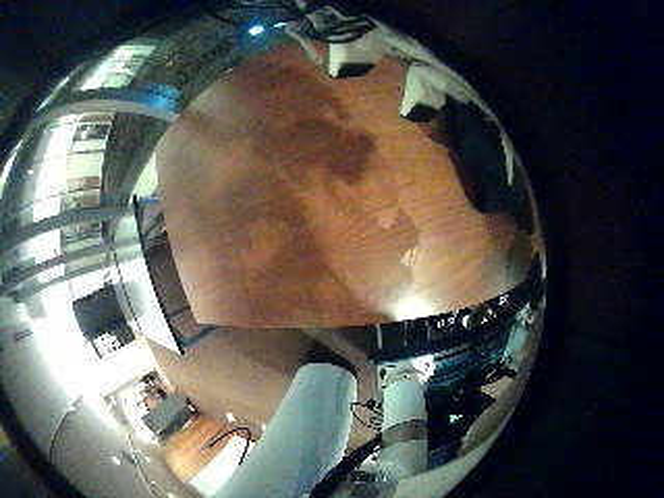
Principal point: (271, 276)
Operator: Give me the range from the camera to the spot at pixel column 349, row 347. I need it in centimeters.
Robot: Roughly 98.7 cm.
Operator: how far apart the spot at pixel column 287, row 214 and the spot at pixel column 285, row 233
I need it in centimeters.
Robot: approx 2.9 cm
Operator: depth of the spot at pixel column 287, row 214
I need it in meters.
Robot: I'd say 0.225 m.
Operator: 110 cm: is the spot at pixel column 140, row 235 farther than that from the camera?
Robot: No
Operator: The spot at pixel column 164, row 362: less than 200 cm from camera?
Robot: No
